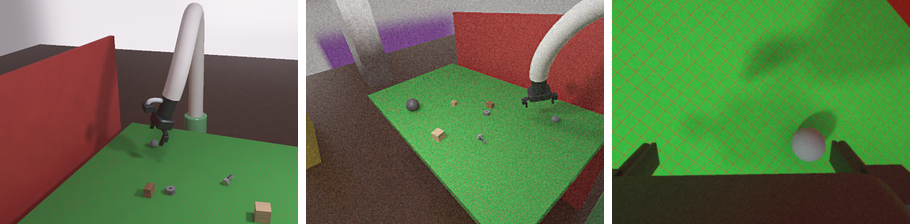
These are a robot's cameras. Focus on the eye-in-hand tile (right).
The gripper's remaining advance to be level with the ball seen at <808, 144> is 5.2 cm.
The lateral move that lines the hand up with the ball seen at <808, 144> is 4.8 cm to the right.
